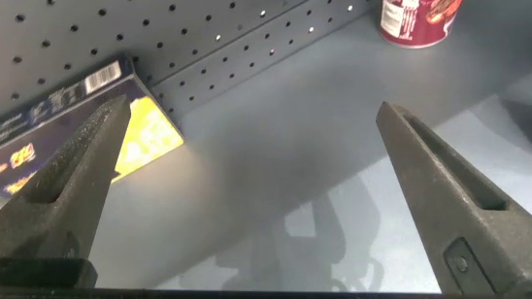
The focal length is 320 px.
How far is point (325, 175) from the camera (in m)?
0.273
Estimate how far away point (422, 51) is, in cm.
31.9
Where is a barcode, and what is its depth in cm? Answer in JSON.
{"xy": [108, 74], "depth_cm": 26.0}
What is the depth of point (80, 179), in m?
0.084
